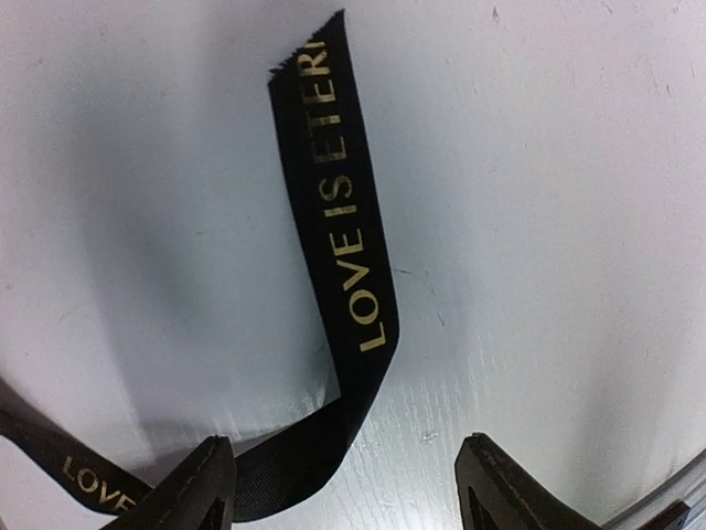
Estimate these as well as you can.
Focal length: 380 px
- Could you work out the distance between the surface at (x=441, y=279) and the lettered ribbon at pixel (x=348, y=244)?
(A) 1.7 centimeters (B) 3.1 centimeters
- (B)
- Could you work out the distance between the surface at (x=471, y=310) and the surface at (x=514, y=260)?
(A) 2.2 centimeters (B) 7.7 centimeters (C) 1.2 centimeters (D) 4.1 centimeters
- (A)
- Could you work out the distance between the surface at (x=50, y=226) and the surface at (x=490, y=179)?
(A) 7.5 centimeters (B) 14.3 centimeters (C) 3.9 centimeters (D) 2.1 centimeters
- (B)
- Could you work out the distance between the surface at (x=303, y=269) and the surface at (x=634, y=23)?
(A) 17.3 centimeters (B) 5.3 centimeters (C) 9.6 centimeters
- (A)
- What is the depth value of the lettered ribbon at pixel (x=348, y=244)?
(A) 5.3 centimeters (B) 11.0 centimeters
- (B)
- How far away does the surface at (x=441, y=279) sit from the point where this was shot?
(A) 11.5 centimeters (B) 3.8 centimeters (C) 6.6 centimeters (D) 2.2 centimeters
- (A)
